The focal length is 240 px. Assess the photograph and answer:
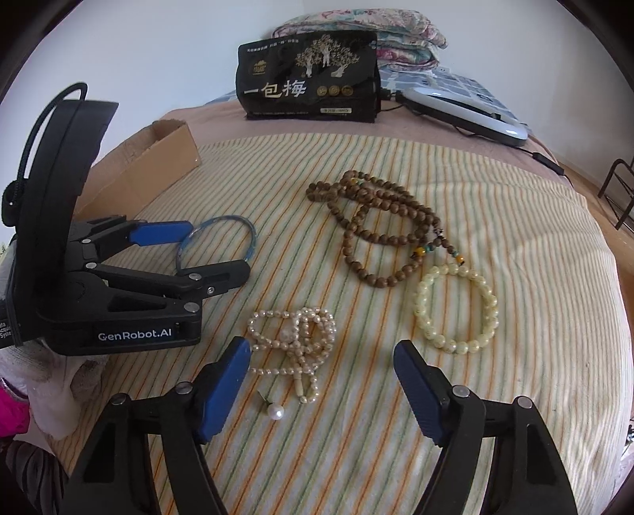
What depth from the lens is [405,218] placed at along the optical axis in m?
0.17

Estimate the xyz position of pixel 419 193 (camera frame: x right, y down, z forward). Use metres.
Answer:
(0.086, -0.071, 0.190)

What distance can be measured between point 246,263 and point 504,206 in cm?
23.1

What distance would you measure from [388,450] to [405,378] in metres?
0.04

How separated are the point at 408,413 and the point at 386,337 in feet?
0.14

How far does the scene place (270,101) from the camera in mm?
316

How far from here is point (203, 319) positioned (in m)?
0.14

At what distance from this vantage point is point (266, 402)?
4.46 inches

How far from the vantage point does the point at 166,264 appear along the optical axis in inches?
6.92

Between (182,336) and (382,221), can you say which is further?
(382,221)

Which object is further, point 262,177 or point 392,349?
point 262,177

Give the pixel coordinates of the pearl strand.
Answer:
[295, 341]

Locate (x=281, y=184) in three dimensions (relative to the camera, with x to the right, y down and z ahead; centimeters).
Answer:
(-3.5, -8.5, 21.7)

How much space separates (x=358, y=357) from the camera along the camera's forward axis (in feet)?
0.41

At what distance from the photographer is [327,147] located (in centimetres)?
25.0

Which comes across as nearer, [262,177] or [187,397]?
[187,397]

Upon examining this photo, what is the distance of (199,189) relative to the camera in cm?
23.2

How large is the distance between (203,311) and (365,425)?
0.396ft

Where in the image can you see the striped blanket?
(535,277)
